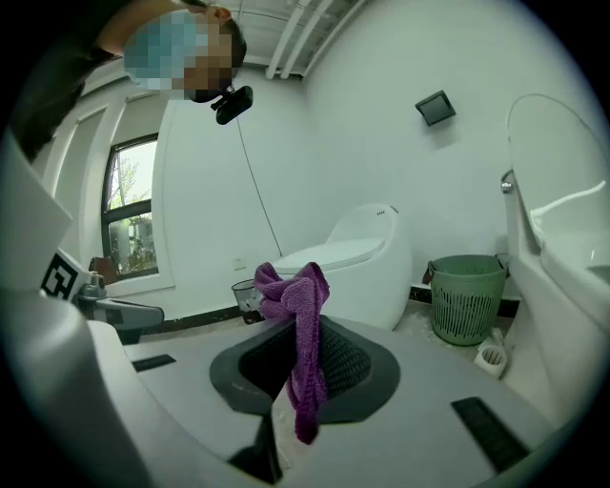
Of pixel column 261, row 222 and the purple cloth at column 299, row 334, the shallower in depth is the purple cloth at column 299, row 334.
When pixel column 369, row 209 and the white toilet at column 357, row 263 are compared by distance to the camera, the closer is the white toilet at column 357, row 263.
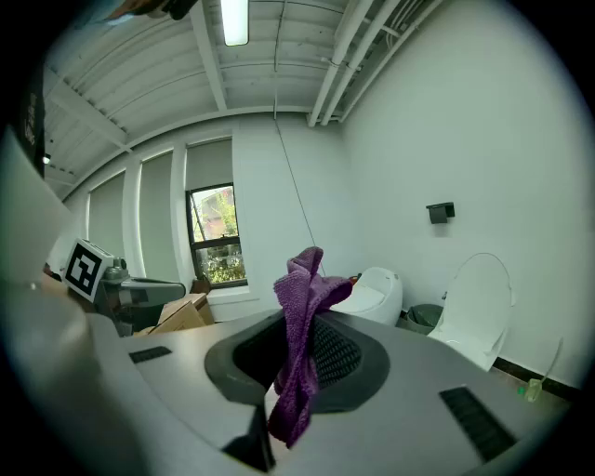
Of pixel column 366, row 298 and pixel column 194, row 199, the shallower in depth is pixel column 366, row 298.
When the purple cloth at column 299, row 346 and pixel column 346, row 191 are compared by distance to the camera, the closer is the purple cloth at column 299, row 346.
